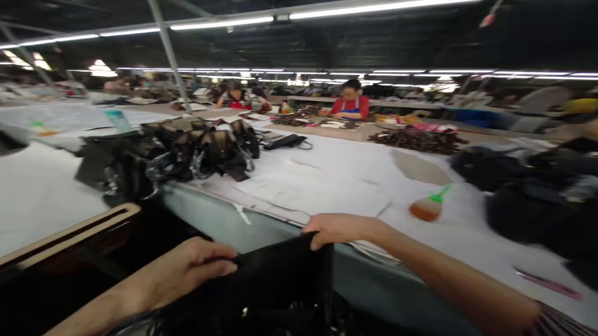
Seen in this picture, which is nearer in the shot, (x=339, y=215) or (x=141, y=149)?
(x=339, y=215)

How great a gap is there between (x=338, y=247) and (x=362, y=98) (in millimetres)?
1899

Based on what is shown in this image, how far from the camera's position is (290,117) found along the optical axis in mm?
1363

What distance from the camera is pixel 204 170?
1.920 feet

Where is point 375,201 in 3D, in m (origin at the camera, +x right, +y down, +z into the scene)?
(0.242, 0.140, 0.541)

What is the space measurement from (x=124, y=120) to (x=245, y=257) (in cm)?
122.3

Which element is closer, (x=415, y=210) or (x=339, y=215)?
(x=339, y=215)

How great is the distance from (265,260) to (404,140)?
3.783 ft

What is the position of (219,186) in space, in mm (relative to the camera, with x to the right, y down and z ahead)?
(-268, 84, 519)

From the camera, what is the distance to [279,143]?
86.5cm

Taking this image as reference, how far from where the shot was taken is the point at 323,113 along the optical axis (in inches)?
74.70

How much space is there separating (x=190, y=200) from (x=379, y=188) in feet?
2.122

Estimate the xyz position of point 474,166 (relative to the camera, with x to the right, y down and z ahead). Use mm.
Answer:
(712, -14, 710)

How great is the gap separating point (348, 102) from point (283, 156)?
4.636 feet

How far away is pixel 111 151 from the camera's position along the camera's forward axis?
0.463m

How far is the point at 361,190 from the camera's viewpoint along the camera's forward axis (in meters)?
0.580

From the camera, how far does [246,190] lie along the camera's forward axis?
51.7 centimetres

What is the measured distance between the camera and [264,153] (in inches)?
31.11

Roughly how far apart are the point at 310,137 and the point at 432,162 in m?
0.672

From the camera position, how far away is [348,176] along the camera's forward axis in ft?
2.130
